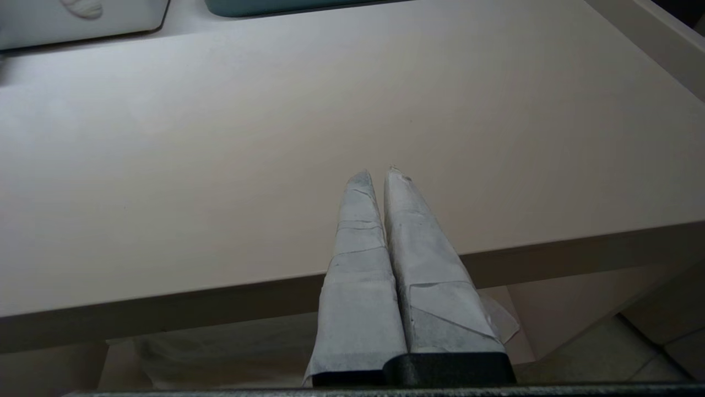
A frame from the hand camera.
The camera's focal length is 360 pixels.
**How far is the point at (624, 253) from where the picture was taken in cm?**
Roughly 21.1 centimetres.

**How far is the point at (173, 74) from where the picture was taken in cm?**
Roughly 32.4 centimetres.

**How far is the point at (597, 89) from where the picture was taken in cm?**
Roughly 27.8 centimetres.

**How far is the point at (544, 316) from where the picture was taken in cm?**
Roughly 52.6 centimetres.

**How far is the point at (127, 238) from where the picture was taken in cm?**
Roughly 20.6 centimetres.

**How far is the point at (215, 178) from where the picture was taken in cm?**
Roughly 23.4 centimetres.

**Tell me the distance from the viewpoint to the point at (130, 32). In cm, please.**
Roughly 38.3 centimetres.

